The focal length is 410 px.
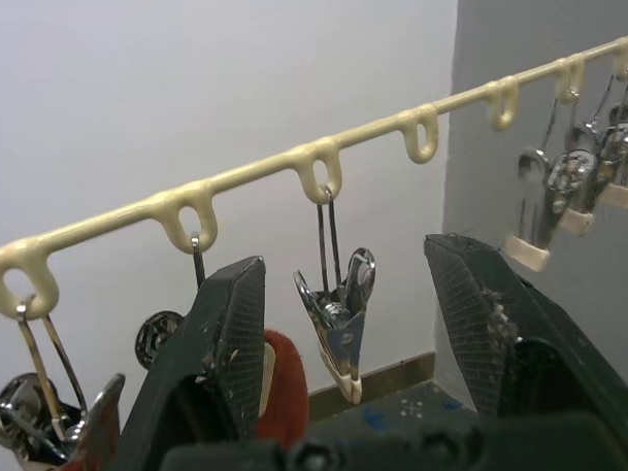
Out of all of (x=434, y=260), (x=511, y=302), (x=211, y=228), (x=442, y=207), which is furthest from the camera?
(x=442, y=207)

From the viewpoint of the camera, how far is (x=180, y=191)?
132mm

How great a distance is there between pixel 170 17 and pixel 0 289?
2.034ft

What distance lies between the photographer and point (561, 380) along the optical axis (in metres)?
0.061

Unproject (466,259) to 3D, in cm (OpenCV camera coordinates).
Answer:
(3.1, 0.5, 8.2)

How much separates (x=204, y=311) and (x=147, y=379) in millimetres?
16

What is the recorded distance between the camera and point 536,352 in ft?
0.206

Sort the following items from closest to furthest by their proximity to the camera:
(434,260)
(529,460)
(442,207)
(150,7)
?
(529,460) → (434,260) → (150,7) → (442,207)

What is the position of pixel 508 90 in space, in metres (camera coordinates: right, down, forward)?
(0.087, -0.065, 0.181)

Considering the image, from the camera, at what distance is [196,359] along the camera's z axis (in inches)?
2.63

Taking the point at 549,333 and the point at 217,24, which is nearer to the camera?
the point at 549,333

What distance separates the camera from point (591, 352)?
0.206 ft

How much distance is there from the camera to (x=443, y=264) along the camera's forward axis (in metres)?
0.096

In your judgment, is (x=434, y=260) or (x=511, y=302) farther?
(x=434, y=260)

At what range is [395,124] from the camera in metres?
0.162

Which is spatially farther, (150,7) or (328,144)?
(150,7)

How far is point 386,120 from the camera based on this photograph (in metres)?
0.162

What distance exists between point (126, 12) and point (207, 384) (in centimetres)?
68.8

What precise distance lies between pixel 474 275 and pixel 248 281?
1.89 inches

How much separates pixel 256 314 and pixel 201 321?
2.2 cm

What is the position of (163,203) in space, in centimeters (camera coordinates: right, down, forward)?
(-4.7, -1.0, 12.8)

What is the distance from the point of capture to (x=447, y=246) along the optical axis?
0.094 m
